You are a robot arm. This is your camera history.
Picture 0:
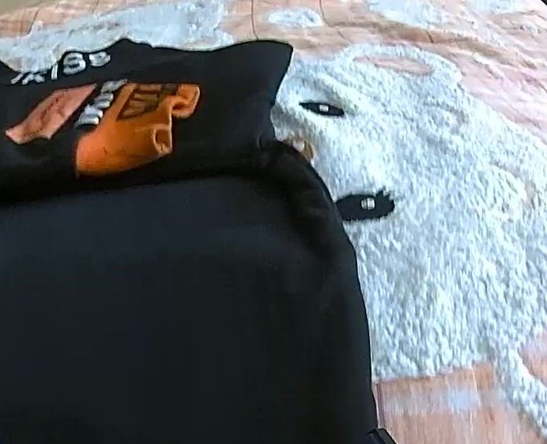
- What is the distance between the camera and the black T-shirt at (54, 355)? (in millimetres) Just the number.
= 161
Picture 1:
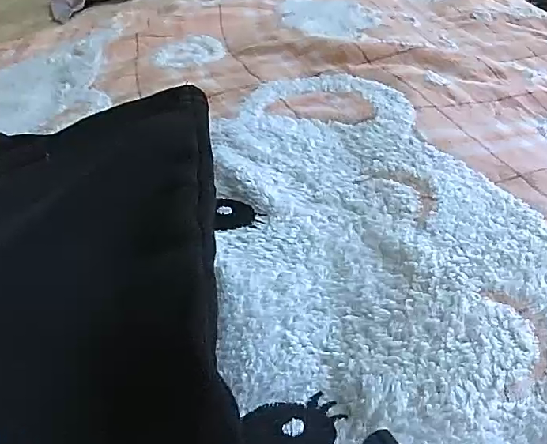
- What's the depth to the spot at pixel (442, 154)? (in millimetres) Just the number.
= 240
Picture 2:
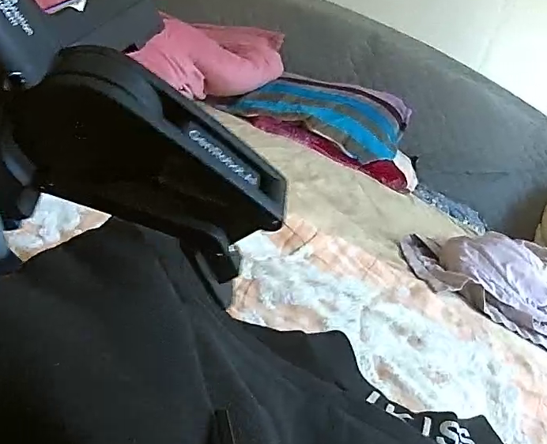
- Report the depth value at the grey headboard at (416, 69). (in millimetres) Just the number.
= 1921
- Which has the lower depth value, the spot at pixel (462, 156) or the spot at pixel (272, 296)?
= spot at pixel (272, 296)
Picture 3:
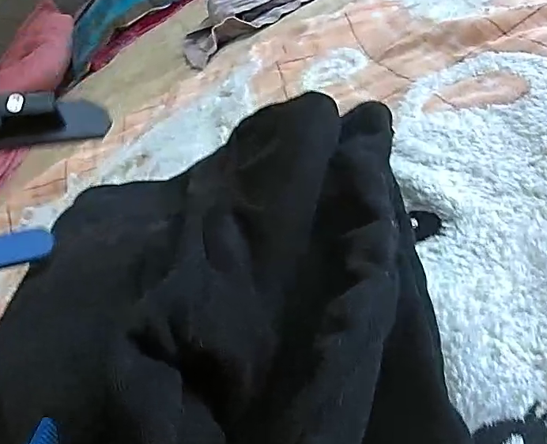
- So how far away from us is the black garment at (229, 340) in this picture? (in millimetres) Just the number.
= 122
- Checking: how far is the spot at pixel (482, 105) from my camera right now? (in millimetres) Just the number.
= 245
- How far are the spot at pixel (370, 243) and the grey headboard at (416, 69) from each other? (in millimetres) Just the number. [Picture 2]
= 1428
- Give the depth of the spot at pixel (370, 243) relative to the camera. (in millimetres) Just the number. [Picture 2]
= 754
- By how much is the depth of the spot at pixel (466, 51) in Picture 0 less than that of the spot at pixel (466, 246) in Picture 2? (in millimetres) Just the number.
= 358
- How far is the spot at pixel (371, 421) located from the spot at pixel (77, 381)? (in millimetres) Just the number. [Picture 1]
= 93
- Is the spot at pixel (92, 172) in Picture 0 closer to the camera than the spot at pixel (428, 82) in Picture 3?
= yes
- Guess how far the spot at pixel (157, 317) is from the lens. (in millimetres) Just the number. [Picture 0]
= 175
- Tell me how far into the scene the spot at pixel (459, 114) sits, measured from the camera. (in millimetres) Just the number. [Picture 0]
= 310
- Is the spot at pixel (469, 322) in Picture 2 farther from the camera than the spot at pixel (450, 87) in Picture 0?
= yes
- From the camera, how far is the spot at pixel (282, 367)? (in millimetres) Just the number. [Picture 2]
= 245
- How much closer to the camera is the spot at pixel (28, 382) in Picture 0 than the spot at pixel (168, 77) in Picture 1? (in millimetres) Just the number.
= 205
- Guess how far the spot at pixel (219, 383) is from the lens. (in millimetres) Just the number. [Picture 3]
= 117
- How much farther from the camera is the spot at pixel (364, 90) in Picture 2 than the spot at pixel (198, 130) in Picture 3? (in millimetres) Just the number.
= 1322
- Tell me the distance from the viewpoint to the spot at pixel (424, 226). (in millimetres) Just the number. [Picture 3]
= 207
